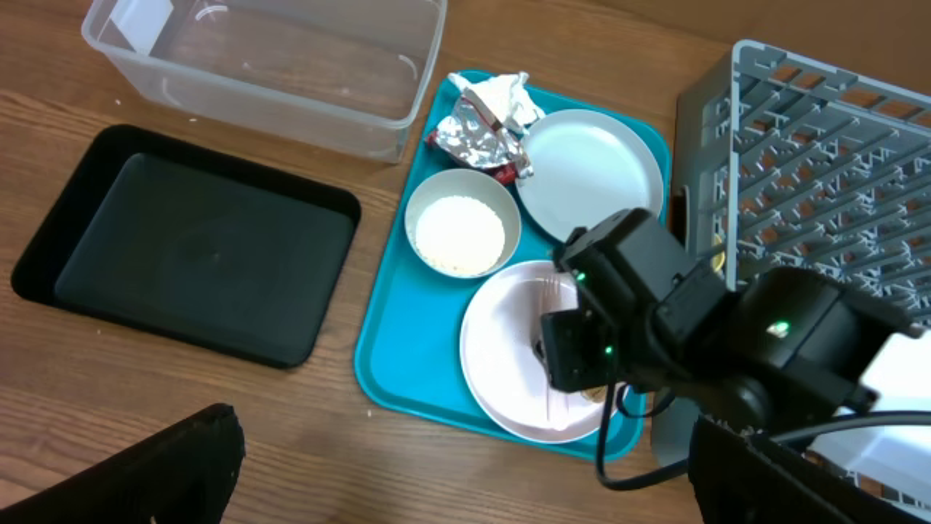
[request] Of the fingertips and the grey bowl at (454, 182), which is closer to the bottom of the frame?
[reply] The fingertips
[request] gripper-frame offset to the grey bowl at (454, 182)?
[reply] Left 1.4 cm; down 7.6 cm; forward 43.0 cm
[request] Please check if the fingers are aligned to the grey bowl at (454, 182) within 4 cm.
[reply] No
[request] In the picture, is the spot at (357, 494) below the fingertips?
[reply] Yes
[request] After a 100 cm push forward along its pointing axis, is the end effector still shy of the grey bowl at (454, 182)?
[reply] No
